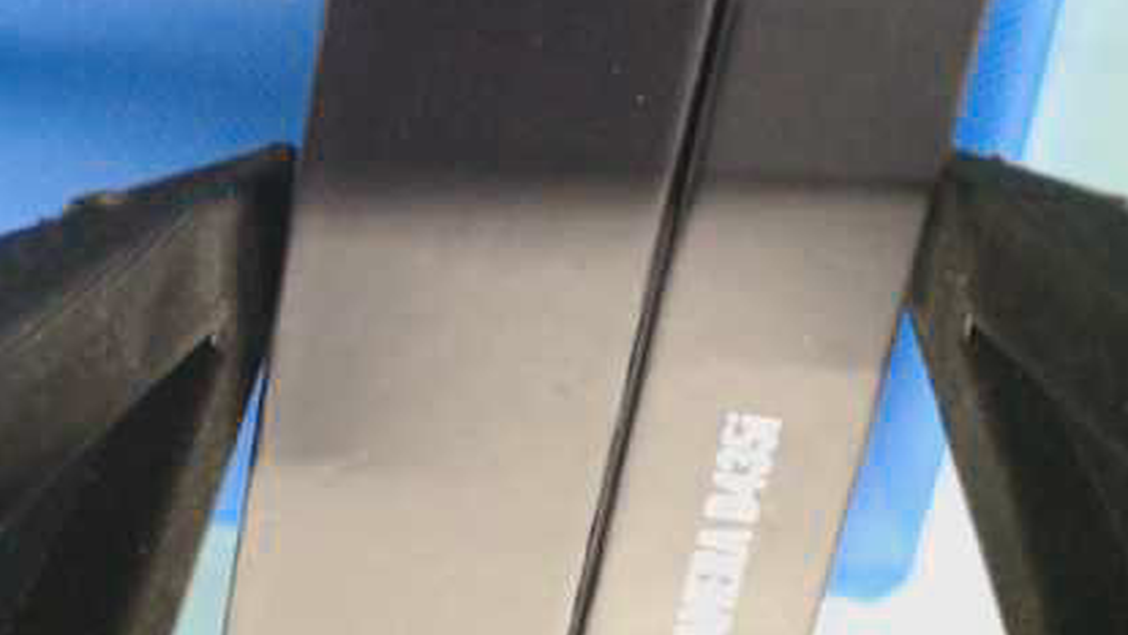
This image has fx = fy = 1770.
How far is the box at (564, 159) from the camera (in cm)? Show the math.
Real size ≈ 5.1 cm
Edge pixels: (311, 118), (935, 219)
Size in the image = sqrt((935 - 311)^2 + (219 - 118)^2) = 632 px
Distance = focal length * real size / size in the image = 1770 * 5.1 / 632 = 14.3 cm
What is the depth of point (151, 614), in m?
0.13
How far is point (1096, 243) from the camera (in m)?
0.12
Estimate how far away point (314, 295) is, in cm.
14.8
